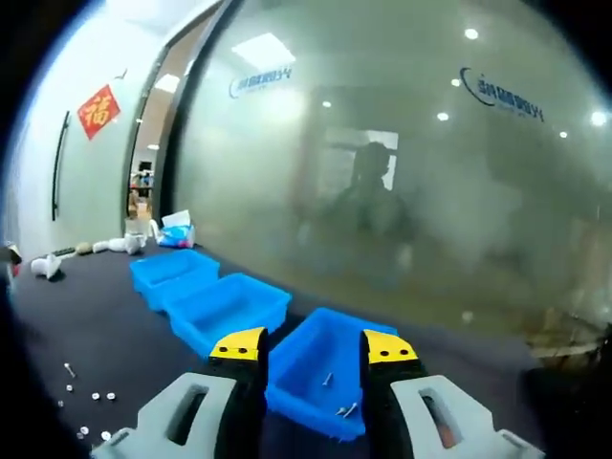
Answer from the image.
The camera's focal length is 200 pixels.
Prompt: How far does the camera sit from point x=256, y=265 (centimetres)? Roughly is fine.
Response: about 52 centimetres

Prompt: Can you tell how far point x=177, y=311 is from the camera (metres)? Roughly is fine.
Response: about 0.20 metres

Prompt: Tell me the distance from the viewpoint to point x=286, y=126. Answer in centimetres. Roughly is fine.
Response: about 42 centimetres

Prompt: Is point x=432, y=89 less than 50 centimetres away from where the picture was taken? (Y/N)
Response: Y

